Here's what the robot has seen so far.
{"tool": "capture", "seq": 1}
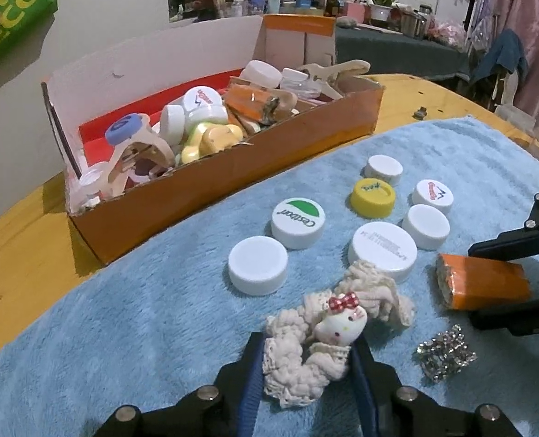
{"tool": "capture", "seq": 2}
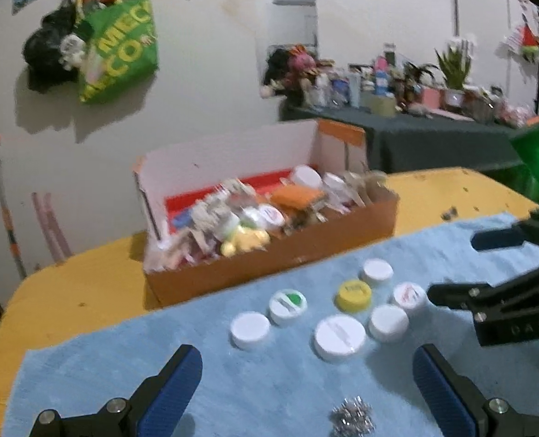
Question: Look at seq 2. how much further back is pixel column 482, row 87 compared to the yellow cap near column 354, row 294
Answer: Pixel column 482, row 87 sits 959 millimetres further back.

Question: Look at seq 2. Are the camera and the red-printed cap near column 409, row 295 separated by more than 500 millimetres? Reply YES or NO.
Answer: NO

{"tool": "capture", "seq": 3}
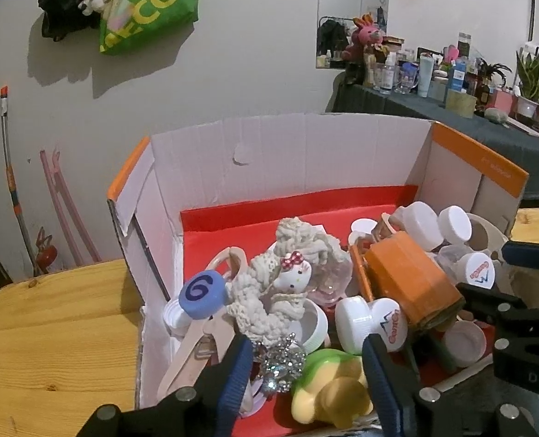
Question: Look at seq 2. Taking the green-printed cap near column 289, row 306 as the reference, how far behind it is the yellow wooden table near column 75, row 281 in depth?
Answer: Looks like 110 millimetres.

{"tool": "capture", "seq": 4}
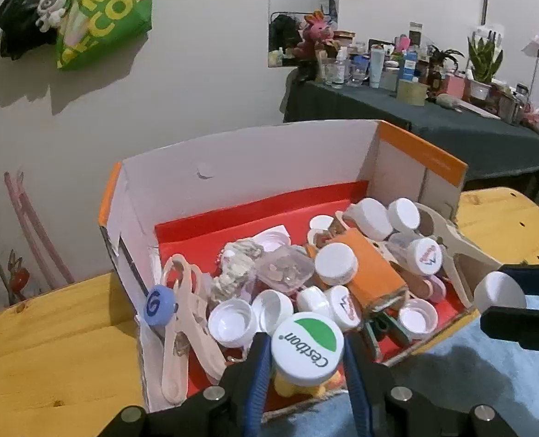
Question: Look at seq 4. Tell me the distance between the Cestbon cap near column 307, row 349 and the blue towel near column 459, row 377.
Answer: Approximately 149 millimetres.

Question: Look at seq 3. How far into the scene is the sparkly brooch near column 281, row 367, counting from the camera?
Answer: 119 millimetres.

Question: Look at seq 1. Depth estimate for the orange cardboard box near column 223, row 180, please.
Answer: 184 millimetres or so.

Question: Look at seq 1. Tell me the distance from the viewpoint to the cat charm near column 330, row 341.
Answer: That's 98 millimetres.

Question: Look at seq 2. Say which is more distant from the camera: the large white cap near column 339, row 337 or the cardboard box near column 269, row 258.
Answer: The cardboard box is deeper.

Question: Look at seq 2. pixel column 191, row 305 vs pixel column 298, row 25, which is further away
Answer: That would be pixel column 298, row 25.

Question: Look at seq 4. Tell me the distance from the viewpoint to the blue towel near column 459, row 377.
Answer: The depth is 151 millimetres.

